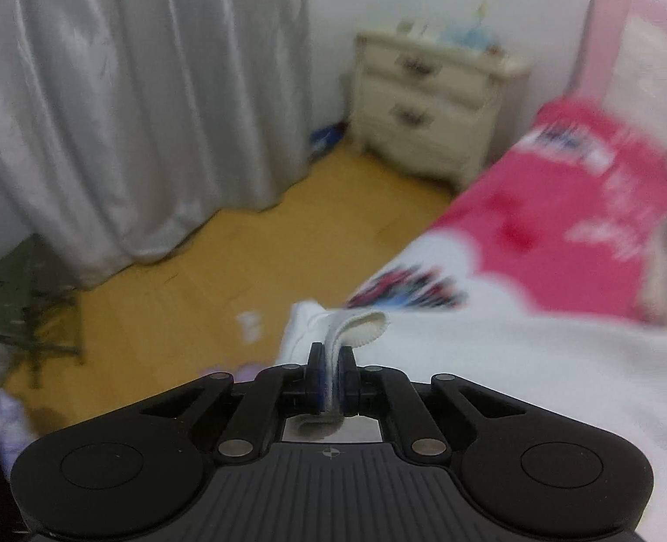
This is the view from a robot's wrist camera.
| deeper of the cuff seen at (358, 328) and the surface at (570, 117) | The surface at (570, 117). |
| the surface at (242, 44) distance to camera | 69.5 centimeters. |
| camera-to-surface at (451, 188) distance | 111.8 centimeters. |
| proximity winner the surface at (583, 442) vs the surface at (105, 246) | The surface at (583, 442). |
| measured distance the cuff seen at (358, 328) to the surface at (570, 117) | 85.9 centimeters. |
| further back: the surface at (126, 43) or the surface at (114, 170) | The surface at (114, 170). |
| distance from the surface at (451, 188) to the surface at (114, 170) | 108.2 centimeters. |
